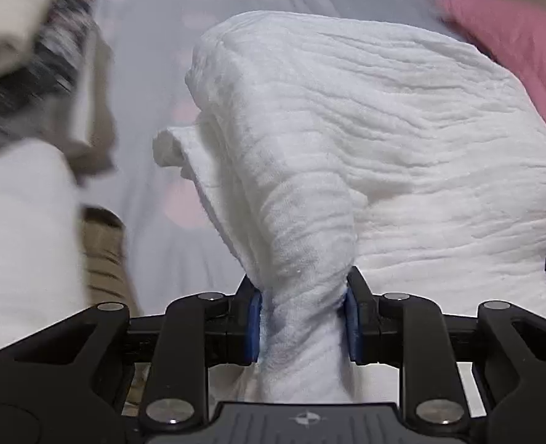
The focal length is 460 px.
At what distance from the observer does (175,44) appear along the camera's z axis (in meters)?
0.641

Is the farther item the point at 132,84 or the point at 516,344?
the point at 132,84

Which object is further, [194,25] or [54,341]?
[194,25]

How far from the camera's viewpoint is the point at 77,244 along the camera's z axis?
0.750 ft

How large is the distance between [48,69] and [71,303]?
0.637 feet

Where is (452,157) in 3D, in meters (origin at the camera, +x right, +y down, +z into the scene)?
(0.068, -0.024, 0.166)

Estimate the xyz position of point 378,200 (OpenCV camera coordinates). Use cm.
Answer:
(3.7, -0.7, 16.1)

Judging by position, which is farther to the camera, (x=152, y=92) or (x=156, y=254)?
(x=152, y=92)

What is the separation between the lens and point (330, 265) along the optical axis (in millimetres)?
122

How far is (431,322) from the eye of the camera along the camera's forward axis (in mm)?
90

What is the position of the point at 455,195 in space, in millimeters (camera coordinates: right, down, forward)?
(69, -9, 166)

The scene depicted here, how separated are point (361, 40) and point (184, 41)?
1.824ft

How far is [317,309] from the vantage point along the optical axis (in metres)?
0.122

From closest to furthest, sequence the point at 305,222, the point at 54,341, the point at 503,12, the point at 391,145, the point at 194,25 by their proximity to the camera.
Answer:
the point at 54,341 < the point at 305,222 < the point at 391,145 < the point at 194,25 < the point at 503,12

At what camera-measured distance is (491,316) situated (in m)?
0.087

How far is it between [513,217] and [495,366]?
11.0 centimetres

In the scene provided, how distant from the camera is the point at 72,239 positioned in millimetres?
228

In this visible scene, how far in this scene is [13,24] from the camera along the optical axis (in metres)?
0.268

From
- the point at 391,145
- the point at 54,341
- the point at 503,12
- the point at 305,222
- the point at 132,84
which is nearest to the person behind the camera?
the point at 54,341

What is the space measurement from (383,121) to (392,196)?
0.089 ft

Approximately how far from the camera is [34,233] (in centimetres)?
22.3

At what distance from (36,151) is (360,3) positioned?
3.303ft

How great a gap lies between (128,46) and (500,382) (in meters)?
0.641
